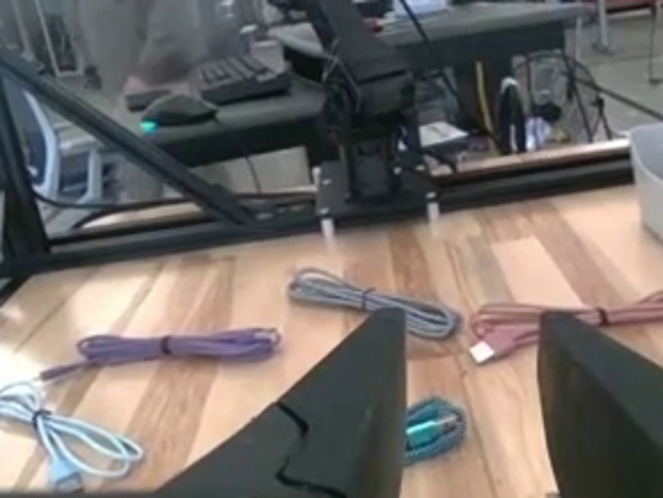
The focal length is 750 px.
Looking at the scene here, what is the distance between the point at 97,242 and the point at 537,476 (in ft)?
1.918

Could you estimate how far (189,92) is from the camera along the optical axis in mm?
1218

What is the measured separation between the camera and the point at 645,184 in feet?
2.016

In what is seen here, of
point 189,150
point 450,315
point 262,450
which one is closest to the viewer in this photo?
point 262,450

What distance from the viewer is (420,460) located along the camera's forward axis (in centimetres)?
39.9

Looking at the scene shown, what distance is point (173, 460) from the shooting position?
17.43 inches

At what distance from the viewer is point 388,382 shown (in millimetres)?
84

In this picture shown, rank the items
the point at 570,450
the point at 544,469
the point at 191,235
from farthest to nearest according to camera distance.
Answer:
1. the point at 191,235
2. the point at 544,469
3. the point at 570,450

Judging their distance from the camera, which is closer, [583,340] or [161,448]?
[583,340]

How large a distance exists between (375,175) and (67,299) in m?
0.312

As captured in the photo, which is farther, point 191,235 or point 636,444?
point 191,235

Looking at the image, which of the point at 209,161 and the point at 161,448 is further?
the point at 209,161

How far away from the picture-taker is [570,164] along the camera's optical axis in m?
0.817

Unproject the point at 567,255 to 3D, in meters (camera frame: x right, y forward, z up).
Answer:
(0.199, 0.617, -0.006)

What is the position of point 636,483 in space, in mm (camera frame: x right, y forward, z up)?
(30, 71, -23)

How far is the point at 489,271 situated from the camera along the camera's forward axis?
614 mm

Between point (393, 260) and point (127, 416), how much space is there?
27.0 cm

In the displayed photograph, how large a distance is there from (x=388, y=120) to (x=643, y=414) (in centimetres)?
68.8

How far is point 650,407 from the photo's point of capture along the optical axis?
7.3cm

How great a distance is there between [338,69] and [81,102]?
0.843 feet

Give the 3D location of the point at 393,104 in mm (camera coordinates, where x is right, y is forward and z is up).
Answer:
(60, 714, 138)

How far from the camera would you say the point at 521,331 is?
51.0 cm

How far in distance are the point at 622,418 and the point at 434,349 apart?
44.1 centimetres
